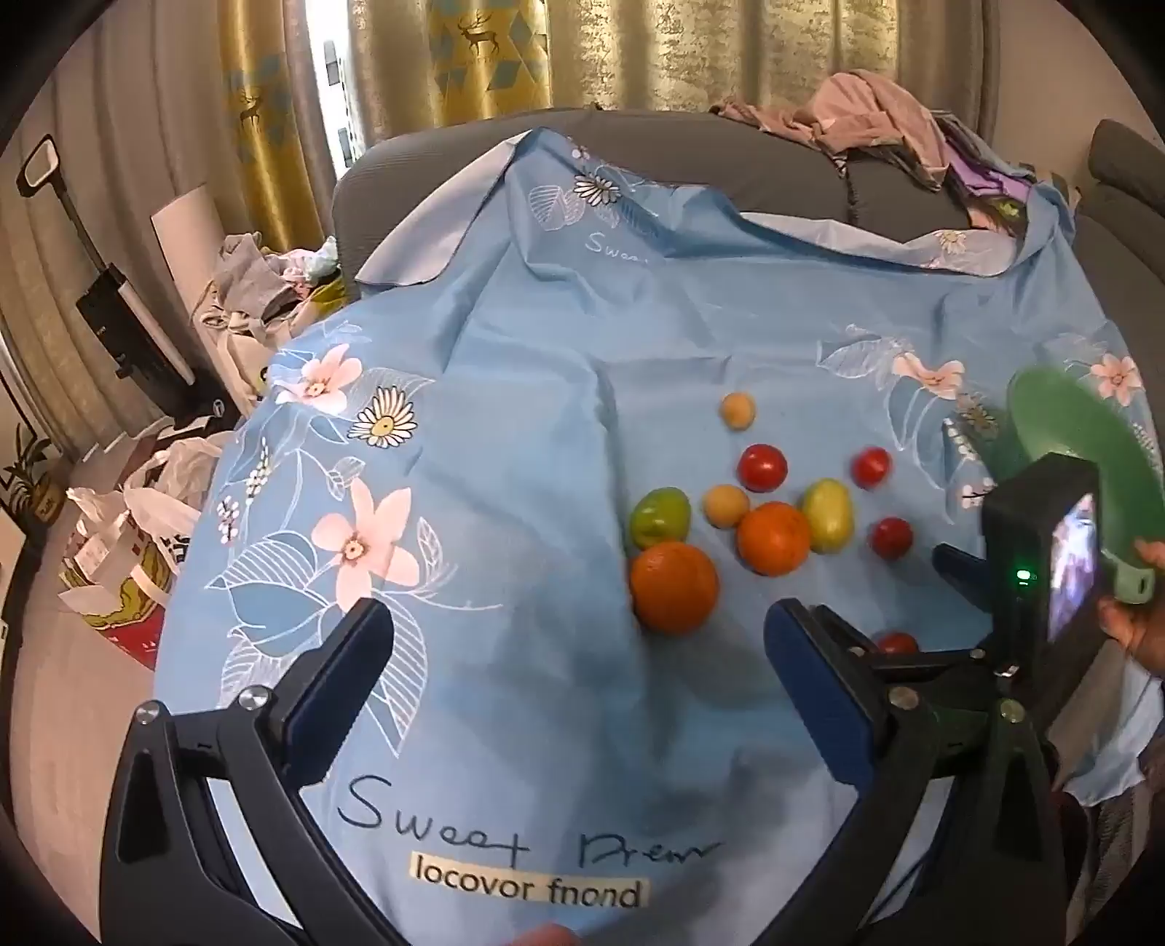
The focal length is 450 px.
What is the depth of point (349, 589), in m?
0.230
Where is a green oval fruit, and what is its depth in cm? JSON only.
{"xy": [661, 517], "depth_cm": 23.1}
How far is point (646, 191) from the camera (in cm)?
45.3
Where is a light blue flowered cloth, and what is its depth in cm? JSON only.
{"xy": [455, 448], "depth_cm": 30.3}
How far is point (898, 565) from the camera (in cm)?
22.5
